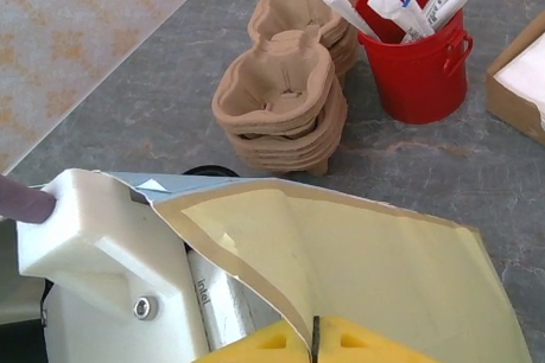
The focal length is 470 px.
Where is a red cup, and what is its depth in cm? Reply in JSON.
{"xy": [422, 82], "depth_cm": 41.9}
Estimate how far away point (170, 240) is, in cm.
10.7
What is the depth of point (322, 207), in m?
0.129
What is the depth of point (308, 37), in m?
0.447
